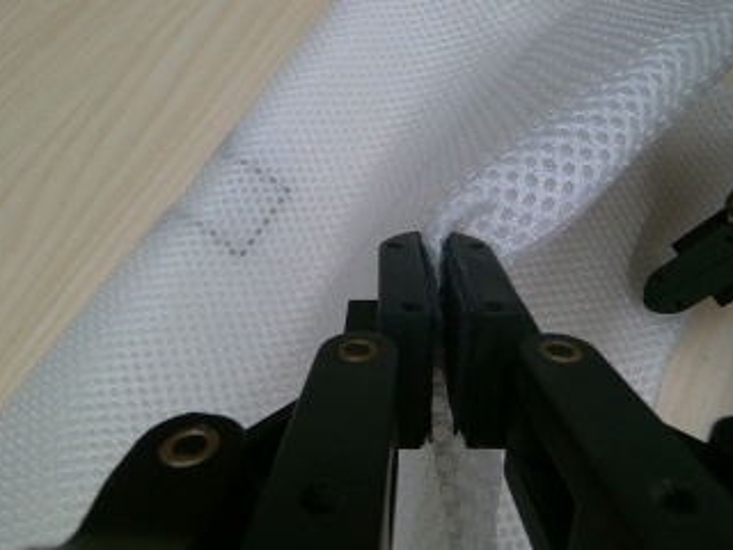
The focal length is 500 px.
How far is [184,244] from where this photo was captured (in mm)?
195

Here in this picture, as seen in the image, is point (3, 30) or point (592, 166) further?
point (3, 30)

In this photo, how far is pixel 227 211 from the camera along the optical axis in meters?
0.198

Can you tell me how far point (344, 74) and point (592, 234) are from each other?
0.122 meters

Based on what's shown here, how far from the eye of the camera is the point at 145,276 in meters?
0.193

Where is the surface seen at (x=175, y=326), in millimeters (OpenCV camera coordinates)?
(-70, 19, 186)

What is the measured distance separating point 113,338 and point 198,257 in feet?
0.135

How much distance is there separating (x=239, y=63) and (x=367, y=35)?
0.061 metres

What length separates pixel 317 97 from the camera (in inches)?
8.23

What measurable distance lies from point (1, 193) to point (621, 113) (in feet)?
0.772

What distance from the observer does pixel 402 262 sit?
97mm

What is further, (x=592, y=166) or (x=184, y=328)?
(x=184, y=328)

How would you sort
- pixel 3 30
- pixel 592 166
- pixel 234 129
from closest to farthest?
pixel 592 166, pixel 234 129, pixel 3 30

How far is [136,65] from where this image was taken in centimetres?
23.4

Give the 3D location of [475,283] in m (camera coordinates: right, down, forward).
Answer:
(0.019, 0.001, 0.084)

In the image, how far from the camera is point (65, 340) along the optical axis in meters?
0.188

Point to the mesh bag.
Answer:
(289, 262)

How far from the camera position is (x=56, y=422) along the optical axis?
17.2 centimetres
